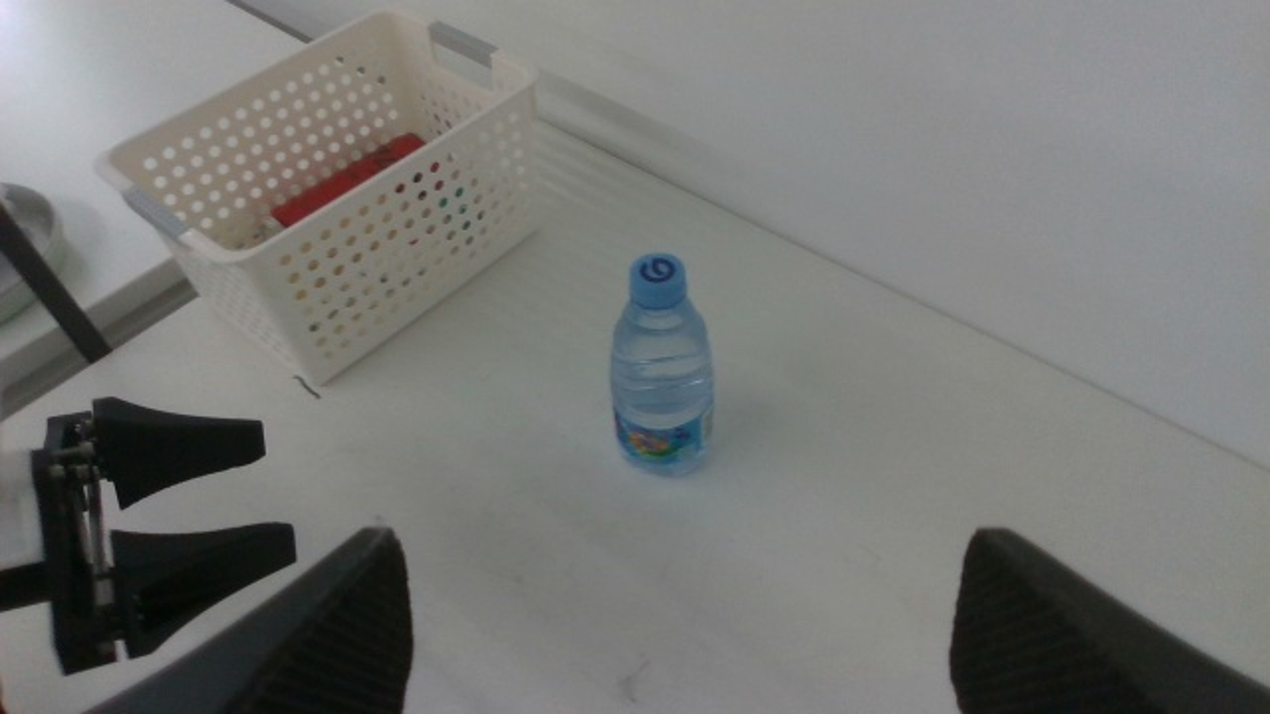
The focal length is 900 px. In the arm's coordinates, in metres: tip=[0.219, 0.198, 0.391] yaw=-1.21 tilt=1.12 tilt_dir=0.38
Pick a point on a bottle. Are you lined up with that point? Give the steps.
Bottle: at (659, 359)
Going straight down, the gripper lands: below the picture
Gap right in the picture ≈ -0.005 m
Gap up in the picture ≈ 0.289 m
Picture right, in the arm's axes = (cos(yaw), sin(yaw)) = (cos(-1.21), sin(-1.21)) = (0.353, -0.936)
Picture up, in the arm's axes = (-sin(yaw), cos(yaw)) = (0.936, 0.353)
Move = gap right * picture right + gap up * picture up = -0.005 * (0.353, -0.936) + 0.289 * (0.936, 0.353) = (0.269, 0.107) m
New position = tip + move = (0.219, 0.198) + (0.269, 0.107) = (0.488, 0.305) m
Length of the move = sqrt(0.269^2 + 0.107^2) = 0.289 m
Lined up (within 0.02 m)? 0.289 >= 0.02, so no
